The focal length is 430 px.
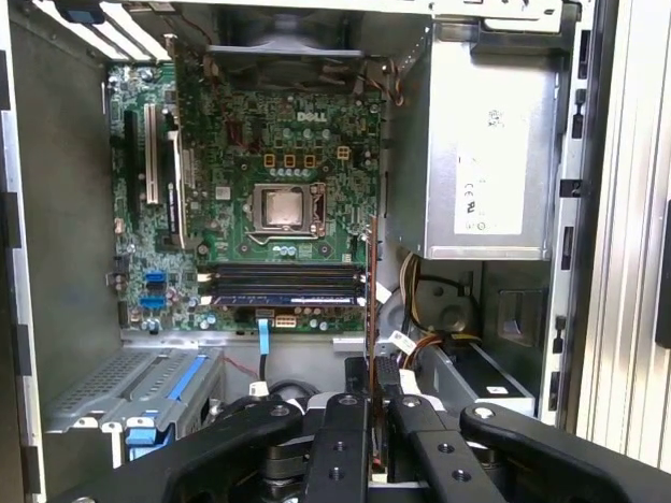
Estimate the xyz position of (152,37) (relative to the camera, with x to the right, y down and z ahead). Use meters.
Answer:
(-0.136, -0.159, 0.314)

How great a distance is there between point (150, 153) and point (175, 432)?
0.23 meters

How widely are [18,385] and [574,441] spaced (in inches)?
11.45

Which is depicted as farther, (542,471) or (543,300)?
(543,300)

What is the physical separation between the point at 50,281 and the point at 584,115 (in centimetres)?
36.8

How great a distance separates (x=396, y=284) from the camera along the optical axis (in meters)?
0.42

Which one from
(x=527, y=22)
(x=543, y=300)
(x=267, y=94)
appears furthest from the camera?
(x=267, y=94)

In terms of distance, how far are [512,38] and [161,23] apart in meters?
0.22

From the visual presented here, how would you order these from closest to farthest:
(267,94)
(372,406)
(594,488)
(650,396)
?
(594,488) → (372,406) → (267,94) → (650,396)

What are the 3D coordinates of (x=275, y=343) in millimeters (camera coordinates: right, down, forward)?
(-60, 93, 430)

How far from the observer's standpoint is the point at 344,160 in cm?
39.5

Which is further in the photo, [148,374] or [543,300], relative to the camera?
[148,374]

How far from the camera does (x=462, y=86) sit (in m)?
0.25

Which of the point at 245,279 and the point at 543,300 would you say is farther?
the point at 245,279

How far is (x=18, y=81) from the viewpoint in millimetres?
271

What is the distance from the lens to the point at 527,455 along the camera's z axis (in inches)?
3.74

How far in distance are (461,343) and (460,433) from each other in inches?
11.89

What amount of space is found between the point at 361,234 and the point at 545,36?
0.21 meters

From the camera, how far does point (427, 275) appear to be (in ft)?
1.38

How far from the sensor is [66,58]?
32.4cm

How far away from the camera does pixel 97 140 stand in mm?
366

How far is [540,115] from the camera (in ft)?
0.84

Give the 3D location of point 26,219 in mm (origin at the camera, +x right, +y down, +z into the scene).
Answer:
(-203, -21, 277)
